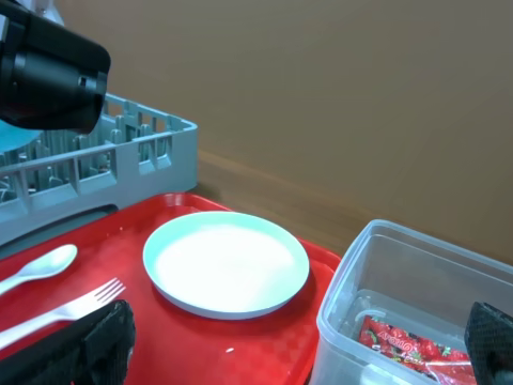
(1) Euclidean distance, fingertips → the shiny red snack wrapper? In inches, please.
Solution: 11.2 in
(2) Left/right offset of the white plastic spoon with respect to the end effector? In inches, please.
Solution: left: 9.9 in
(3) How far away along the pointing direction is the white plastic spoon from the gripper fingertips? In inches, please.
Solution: 7.8 in
